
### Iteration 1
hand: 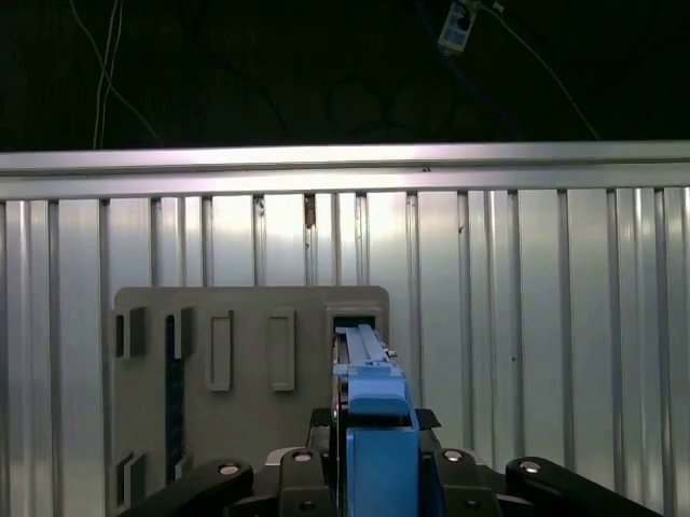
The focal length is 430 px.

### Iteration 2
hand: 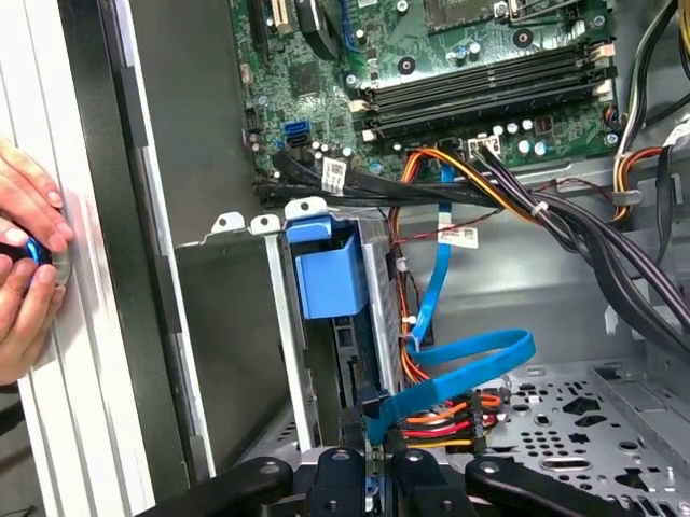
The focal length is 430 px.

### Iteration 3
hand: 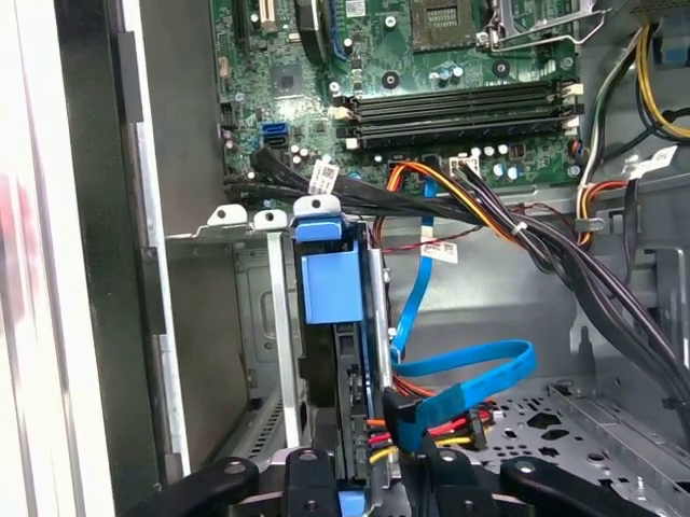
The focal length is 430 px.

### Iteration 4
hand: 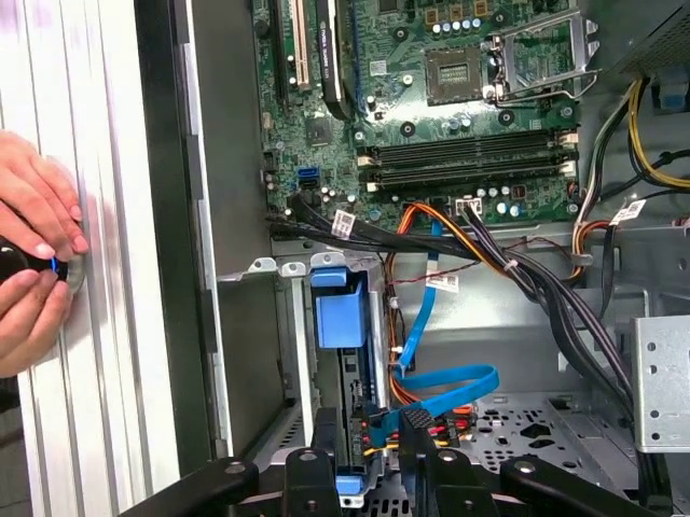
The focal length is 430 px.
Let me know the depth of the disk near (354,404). About 22.1 centimeters
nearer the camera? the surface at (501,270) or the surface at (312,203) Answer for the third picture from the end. The surface at (312,203)
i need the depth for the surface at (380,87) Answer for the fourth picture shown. About 34.4 centimeters
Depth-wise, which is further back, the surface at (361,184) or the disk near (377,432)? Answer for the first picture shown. The surface at (361,184)
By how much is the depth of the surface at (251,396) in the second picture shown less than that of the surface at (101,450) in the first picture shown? 6.8 centimeters
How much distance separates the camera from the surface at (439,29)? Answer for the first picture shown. About 118.8 centimeters
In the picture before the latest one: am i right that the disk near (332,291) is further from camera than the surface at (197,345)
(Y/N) N
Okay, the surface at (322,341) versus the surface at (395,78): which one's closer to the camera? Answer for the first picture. The surface at (322,341)
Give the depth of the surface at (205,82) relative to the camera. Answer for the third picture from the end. About 25.9 centimeters
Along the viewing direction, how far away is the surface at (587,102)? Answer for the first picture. About 119.6 centimeters
